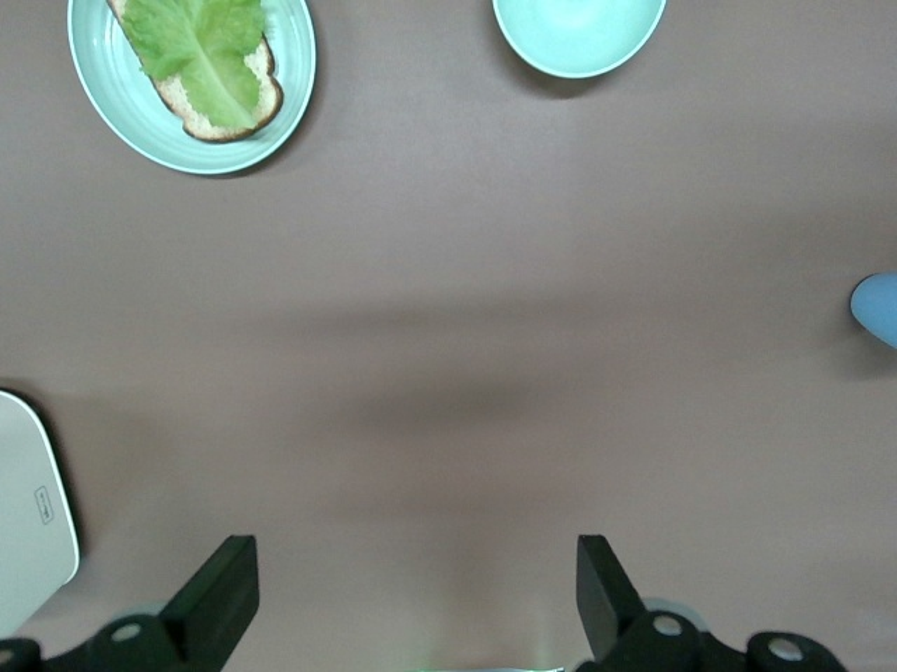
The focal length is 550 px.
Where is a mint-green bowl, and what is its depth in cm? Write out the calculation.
Location: (568, 38)
Endpoints: (508, 39), (646, 39)
Size in the image = 646 - 508 = 138 px
Actual size ≈ 10.8 cm
Distance from the camera = focal length * actual size / size in the image = 550 * 10.8 / 138 = 43.0 cm
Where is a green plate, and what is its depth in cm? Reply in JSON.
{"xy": [122, 94], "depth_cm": 46.8}
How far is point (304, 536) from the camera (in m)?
0.60
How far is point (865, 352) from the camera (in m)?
0.55
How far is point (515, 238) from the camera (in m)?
0.52
